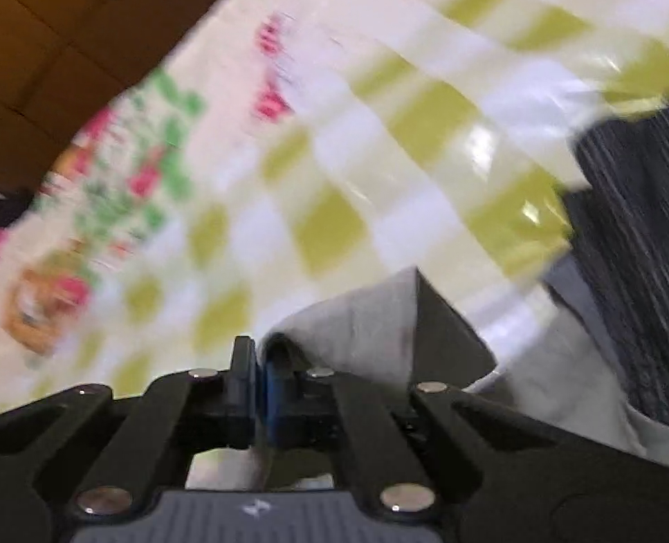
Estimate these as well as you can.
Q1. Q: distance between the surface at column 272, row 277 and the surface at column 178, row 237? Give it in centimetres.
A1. ~18.0 centimetres.

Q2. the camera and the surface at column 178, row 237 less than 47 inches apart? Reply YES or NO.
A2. YES.

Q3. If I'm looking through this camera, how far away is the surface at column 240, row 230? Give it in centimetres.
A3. ~45.2 centimetres.

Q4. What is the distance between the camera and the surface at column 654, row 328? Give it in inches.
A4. ~6.1 inches.

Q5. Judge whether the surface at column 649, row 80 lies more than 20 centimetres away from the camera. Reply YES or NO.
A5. YES.

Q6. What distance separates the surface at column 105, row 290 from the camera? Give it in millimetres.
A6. ~568 millimetres.

